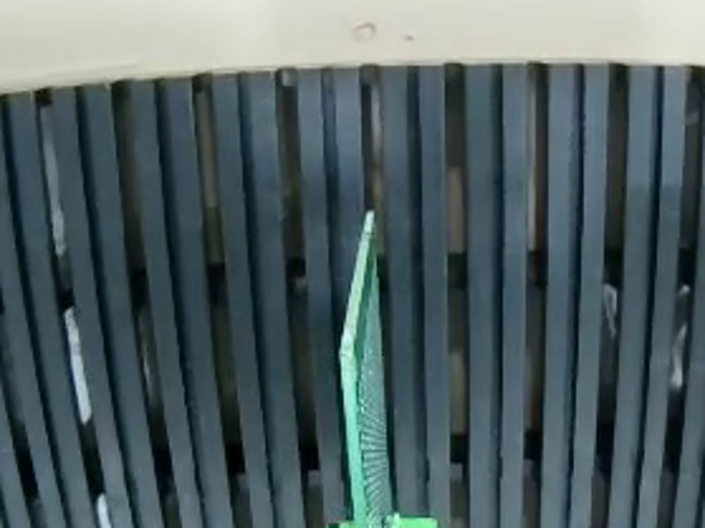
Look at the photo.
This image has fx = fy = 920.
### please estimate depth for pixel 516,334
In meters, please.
0.180 m

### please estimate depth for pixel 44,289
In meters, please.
0.179 m

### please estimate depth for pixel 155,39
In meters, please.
0.189 m

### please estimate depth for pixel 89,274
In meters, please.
0.178 m

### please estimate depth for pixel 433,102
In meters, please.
0.170 m

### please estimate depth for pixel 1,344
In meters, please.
0.184 m

